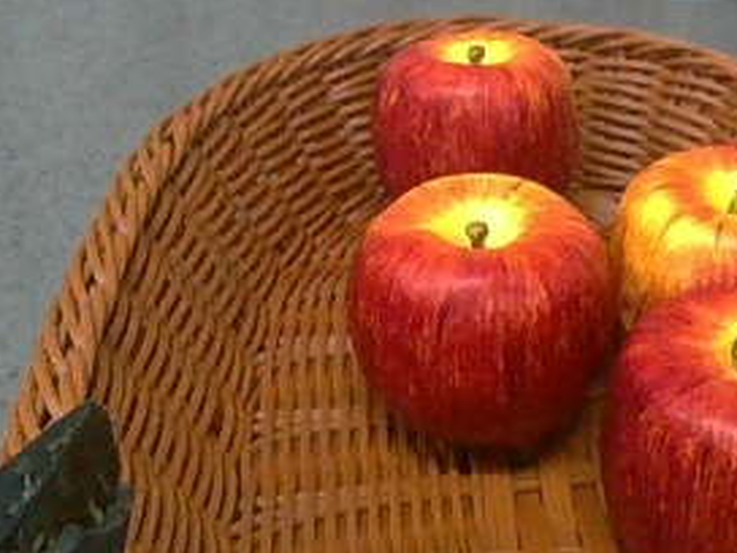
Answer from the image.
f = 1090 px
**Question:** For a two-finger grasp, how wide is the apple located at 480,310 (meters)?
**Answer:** ~0.069 m

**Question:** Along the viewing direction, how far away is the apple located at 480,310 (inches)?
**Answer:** ~10.3 in

